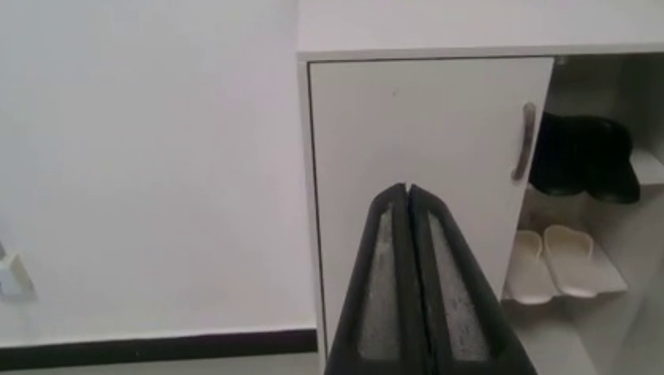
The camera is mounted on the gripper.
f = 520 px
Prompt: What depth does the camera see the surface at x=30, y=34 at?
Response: Around 27 inches.

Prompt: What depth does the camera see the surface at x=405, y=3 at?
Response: Around 23 inches.

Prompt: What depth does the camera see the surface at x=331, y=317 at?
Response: Around 24 inches.

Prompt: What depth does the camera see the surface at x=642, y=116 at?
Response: Around 27 inches.

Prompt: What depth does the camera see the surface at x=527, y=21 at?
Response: Around 20 inches.

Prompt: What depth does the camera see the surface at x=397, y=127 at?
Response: Around 19 inches.

